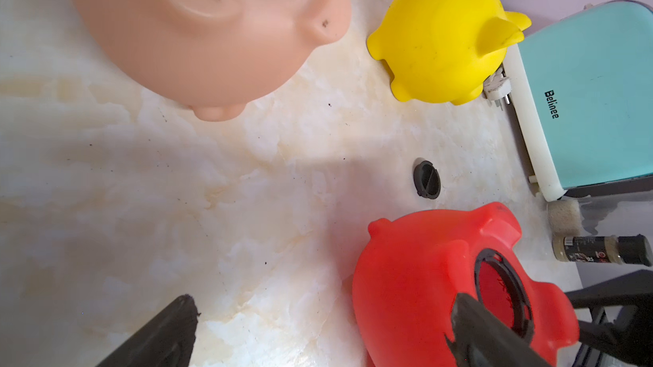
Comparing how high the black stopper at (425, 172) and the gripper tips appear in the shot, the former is higher.
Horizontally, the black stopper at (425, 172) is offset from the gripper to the right.
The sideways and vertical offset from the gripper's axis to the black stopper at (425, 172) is 108mm to the right and 46mm down.
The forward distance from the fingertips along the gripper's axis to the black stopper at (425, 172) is 176mm.
